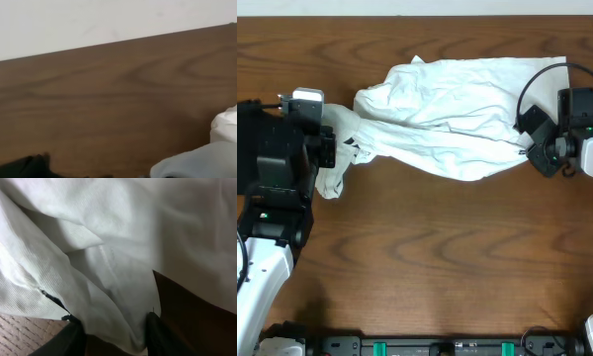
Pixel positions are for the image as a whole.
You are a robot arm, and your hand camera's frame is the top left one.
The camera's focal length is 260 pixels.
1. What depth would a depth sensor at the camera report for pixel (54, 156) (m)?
0.370 meters.
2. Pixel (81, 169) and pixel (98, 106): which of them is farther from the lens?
Pixel (98, 106).
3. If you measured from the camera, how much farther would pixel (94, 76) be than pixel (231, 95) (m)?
0.100 meters.
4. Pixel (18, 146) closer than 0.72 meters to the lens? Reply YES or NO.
YES.
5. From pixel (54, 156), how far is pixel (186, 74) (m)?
0.233 meters.
